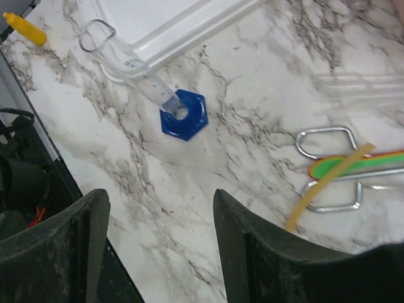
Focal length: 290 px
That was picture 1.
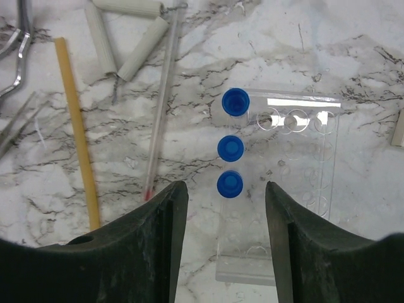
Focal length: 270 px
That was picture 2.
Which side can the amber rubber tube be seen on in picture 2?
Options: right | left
left

